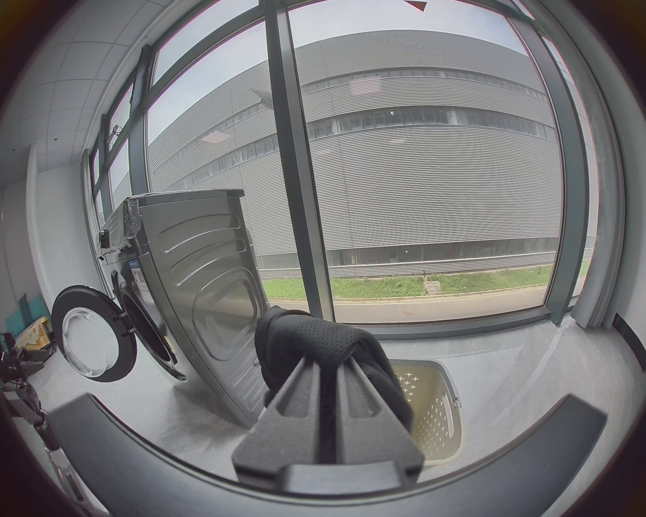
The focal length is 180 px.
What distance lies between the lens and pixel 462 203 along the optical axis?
602 mm

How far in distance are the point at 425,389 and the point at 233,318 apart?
0.608 m

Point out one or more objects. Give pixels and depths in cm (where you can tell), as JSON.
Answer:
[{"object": "garment", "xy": [315, 344], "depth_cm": 8.0}, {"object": "washing machine", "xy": [203, 269], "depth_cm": 41.6}, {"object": "basket", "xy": [434, 411]}]

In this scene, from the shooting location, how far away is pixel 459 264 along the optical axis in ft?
2.288

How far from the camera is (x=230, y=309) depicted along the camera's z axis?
0.498 meters

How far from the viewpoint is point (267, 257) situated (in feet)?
3.044

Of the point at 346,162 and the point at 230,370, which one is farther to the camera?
the point at 346,162

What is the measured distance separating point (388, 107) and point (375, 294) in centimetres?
85.2

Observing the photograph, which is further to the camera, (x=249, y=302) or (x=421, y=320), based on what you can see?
(x=421, y=320)

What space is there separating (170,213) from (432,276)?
100.4cm

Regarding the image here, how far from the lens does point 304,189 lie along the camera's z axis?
663 millimetres

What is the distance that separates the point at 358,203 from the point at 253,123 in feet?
2.210

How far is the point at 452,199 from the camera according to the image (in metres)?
0.610

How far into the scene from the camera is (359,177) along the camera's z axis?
2.174 feet

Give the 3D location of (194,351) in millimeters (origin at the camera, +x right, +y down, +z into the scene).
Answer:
(-332, 240, 350)

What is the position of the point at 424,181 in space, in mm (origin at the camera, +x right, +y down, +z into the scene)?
(410, -312, 617)

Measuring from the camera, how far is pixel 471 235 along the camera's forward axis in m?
0.637
